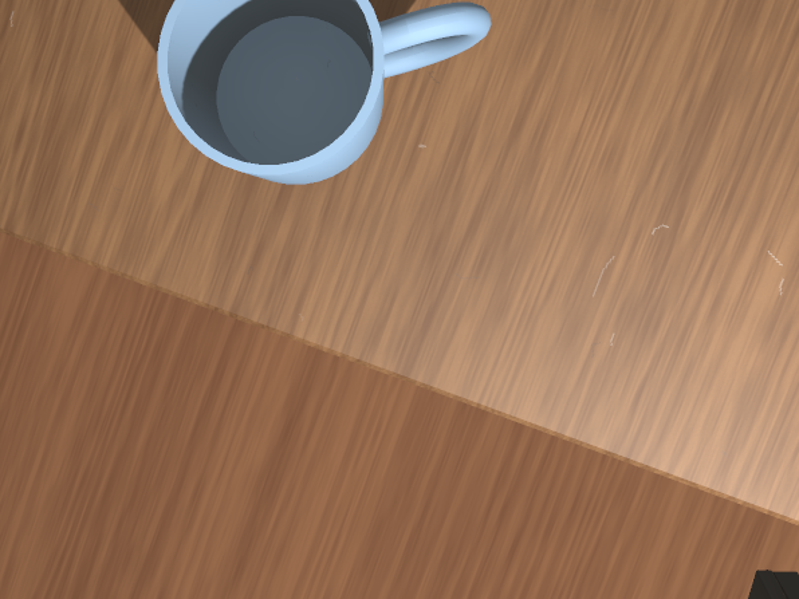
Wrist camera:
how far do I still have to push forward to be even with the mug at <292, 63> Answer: 0.296 meters
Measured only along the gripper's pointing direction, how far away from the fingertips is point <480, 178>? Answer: 0.274 meters
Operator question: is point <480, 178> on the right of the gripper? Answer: yes
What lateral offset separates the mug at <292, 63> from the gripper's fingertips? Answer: left 0.005 meters
